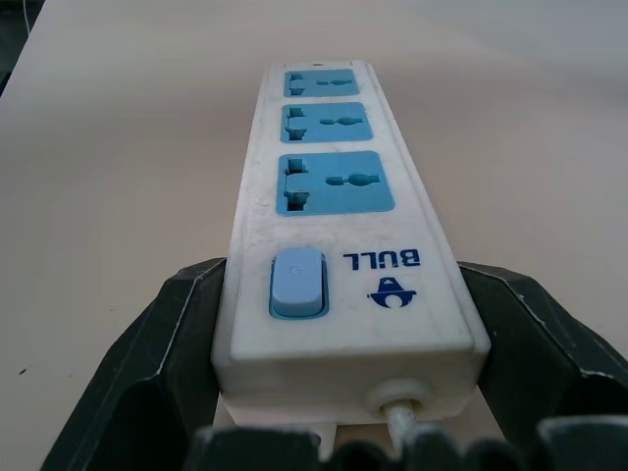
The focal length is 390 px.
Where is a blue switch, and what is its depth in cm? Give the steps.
Location: (297, 283)
Opposite edges: (271, 283), (325, 283)
Apparent size = 325 - 271 = 54 px
Real size ≈ 1.1 cm
Distance = focal length · real size / apparent size = 390 · 1.1 / 54 = 7.9 cm
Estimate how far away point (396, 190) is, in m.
0.106
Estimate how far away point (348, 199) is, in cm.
10.4
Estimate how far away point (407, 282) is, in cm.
8.1
